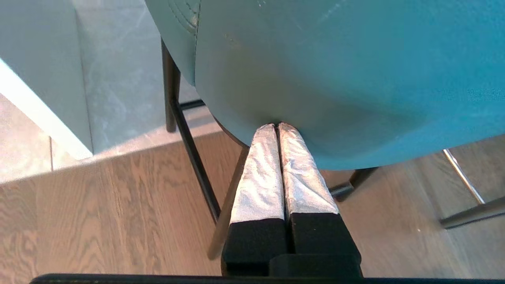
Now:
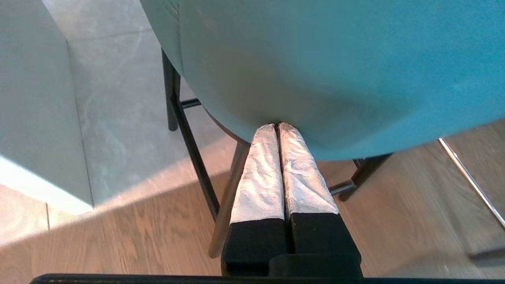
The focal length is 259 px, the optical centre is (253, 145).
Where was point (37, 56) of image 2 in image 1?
[49, 11]
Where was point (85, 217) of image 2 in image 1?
[85, 163]
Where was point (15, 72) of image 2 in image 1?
[30, 16]
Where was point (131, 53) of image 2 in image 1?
[135, 25]
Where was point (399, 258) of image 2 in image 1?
[375, 219]
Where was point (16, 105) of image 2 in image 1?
[30, 42]
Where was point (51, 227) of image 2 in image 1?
[54, 169]
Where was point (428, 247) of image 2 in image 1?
[403, 211]
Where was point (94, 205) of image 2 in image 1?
[94, 153]
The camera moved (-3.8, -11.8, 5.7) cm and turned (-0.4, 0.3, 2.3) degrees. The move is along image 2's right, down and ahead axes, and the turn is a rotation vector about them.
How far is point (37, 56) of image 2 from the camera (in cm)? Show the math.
In image 1: (49, 11)
Lens distortion: small
Corrected for the turn = (49, 11) rotated by (0.4, -0.3, -2.3) degrees = (41, 17)
Disparity in y = 17 - 56 = -39 px
Pixels from centre = 17 - 145 = -128 px
Depth = (focal length * move down - pixels from centre * move ahead) / disparity = (259 * (-11.8) - (-128) * 5.7) / (-39) = (-3056.2 - (-729.6)) / (-39) = -2326.6 / (-39) = 59.7 cm
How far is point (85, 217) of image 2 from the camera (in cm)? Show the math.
In image 1: (85, 163)
Lens distortion: small
Corrected for the turn = (85, 163) rotated by (0.4, -0.3, -2.3) degrees = (84, 168)
Disparity in y = 168 - 217 = -49 px
Pixels from centre = 168 - 145 = 23 px
Depth = (focal length * move down - pixels from centre * move ahead) / disparity = (259 * (-11.8) - 23 * 5.7) / (-49) = (-3056.2 - 131.1) / (-49) = -3187.3 / (-49) = 65.0 cm
